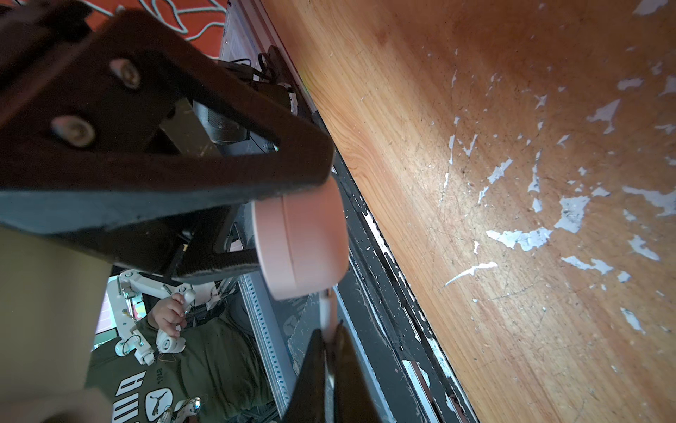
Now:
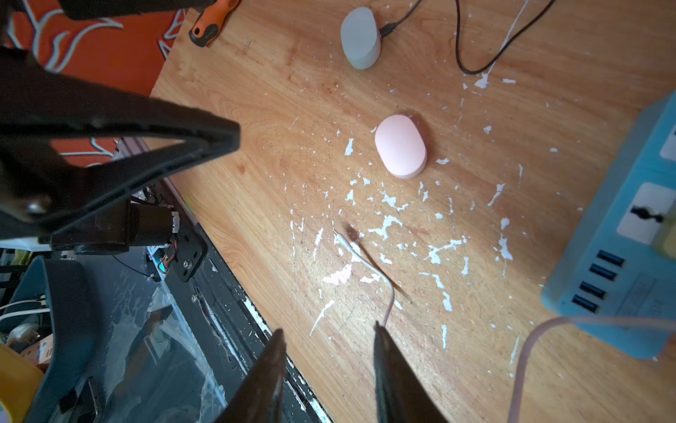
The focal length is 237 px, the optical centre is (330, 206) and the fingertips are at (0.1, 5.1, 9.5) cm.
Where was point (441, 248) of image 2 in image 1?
out of view
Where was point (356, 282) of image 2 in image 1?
[552, 258]
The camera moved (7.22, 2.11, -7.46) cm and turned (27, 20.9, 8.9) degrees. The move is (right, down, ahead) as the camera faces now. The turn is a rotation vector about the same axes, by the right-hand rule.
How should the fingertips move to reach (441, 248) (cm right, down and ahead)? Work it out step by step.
Match in image 1: out of view, so can't triangulate
Depth by eye ≈ 22.3 cm
Right of the camera ≈ 10.4 cm
Down from the camera ≈ 3.7 cm
From the fingertips = (right, down, depth) - fingertips = (10.4, 3.7, 22.3) - (0.1, 5.1, 9.5) = (10.3, -1.4, 12.8) cm
Between the fingers? no
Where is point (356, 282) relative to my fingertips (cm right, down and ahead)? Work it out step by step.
Match in image 1: (552, 258)
Lens distortion: small
With the camera's turn undone = (552, 258) rotated by (-27, -20.9, -8.9) degrees = (462, 337)
Parallax in x = 462 - 356 = 106 px
Pixels from centre = 462 - 330 = 132 px
Depth = (focal length · move right - pixels from centre · move ahead) / parallax = (237 · 7.22 - 132 · (-7.46)) / 106 = (1711.14 - (-984.72)) / 106 = 2695.86 / 106 = 25.4 cm
Right of the camera ≈ 2.8 cm
Down from the camera ≈ 7.6 cm
From the fingertips = (right, down, depth) - fingertips = (2.8, 7.6, 25.4) - (0.1, 5.1, 9.5) = (2.7, 2.5, 15.9) cm
Between the fingers? no
